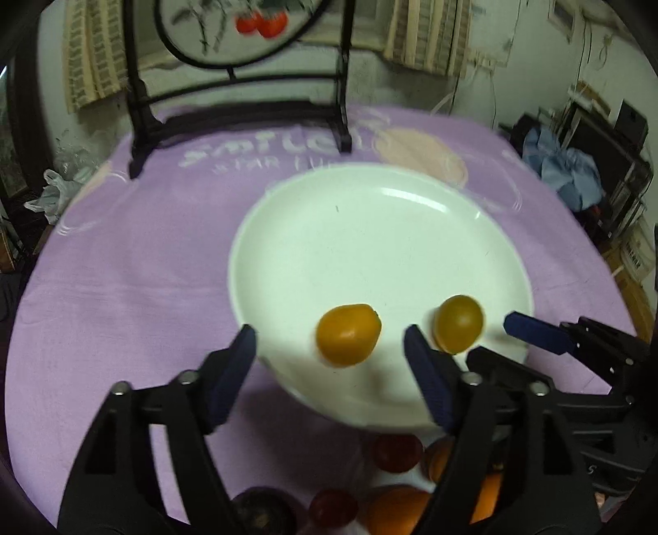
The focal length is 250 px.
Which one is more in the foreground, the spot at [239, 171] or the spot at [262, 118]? spot at [239, 171]
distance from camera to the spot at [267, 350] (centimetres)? 13.8
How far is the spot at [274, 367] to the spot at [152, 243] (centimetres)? 18.8
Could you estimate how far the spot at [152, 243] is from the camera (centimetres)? 21.2
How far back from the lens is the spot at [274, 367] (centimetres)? 12.8
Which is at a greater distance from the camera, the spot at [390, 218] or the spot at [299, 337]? spot at [390, 218]
